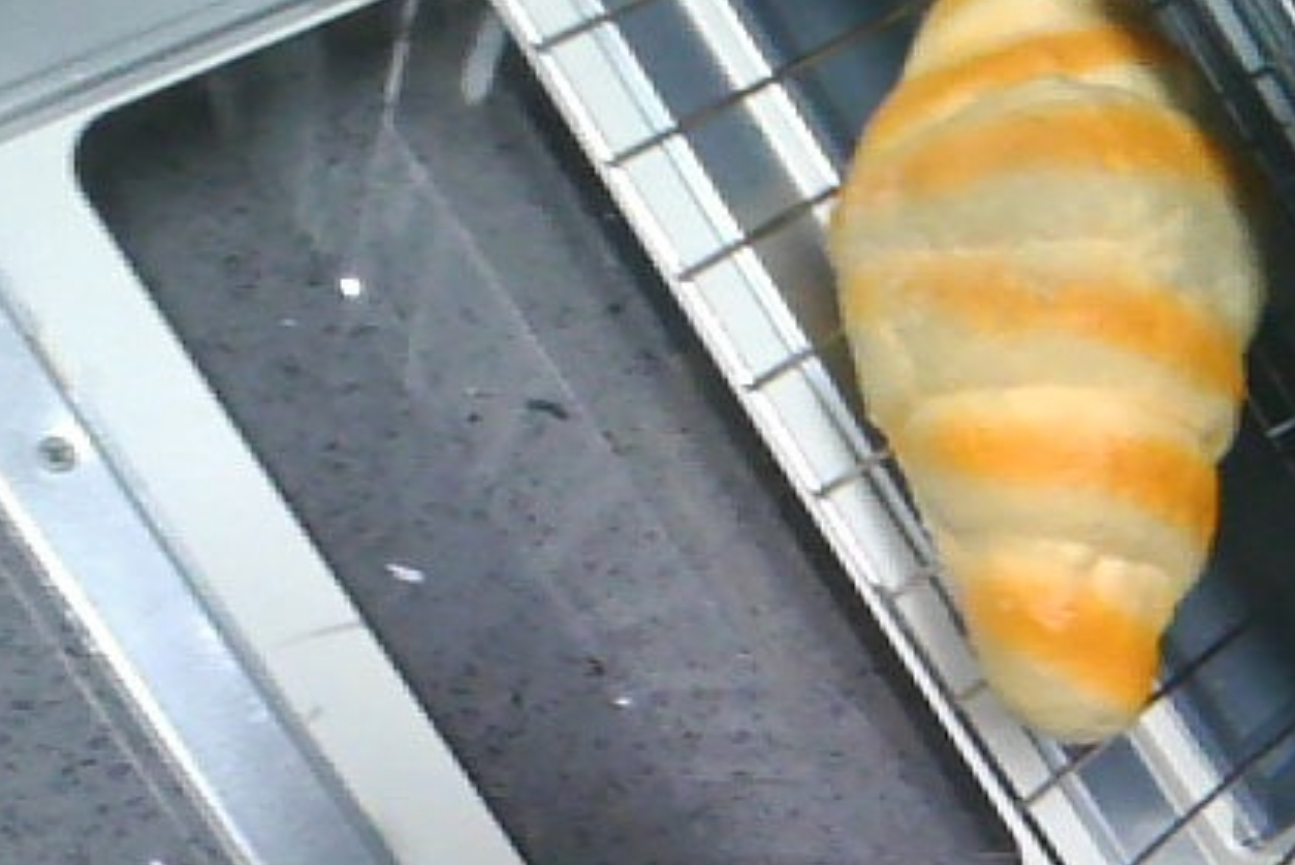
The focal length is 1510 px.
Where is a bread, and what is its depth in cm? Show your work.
Position in the image: (1042, 243)
Edges: (859, 377), (1261, 288)
Span in the image = sqrt((1261 - 859)^2 + (377 - 288)^2) = 412 px
Real span ≈ 7.3 cm
Distance from the camera = focal length * real span / span in the image = 1510 * 7.3 / 412 = 26.8 cm
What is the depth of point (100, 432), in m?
0.260
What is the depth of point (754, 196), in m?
0.318
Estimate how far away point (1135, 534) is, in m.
0.261
